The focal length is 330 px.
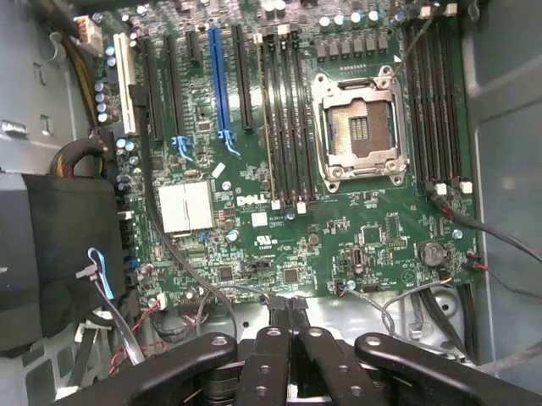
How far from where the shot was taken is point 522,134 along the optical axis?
22.4cm

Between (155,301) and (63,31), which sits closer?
(63,31)

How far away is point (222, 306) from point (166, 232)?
8.5 centimetres

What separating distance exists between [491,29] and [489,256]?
0.179 m

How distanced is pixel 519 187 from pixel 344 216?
0.129 metres

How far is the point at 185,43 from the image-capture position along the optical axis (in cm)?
29.8

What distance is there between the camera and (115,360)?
29.6 centimetres

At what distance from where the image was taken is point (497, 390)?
0.253 feet

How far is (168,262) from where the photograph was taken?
0.308m

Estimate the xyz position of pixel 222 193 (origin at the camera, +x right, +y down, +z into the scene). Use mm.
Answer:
(-43, -13, 302)

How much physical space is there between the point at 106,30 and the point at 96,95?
0.200 ft

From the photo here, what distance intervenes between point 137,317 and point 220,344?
0.246 m

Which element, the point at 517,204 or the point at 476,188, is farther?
the point at 476,188

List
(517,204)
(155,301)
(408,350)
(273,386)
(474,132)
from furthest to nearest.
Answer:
1. (155,301)
2. (474,132)
3. (517,204)
4. (408,350)
5. (273,386)

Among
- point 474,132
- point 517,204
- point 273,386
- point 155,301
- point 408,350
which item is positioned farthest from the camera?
point 155,301

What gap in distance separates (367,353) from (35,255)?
0.631 ft

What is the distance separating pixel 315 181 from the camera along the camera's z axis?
29.5cm

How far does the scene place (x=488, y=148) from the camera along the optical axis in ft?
0.863

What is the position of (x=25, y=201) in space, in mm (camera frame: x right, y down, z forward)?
(-142, -3, 191)

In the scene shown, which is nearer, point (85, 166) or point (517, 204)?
point (517, 204)

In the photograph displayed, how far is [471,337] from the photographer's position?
0.303 metres

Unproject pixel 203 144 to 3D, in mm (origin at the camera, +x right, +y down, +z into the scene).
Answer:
(-60, -57, 301)

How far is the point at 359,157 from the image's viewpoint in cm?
28.8
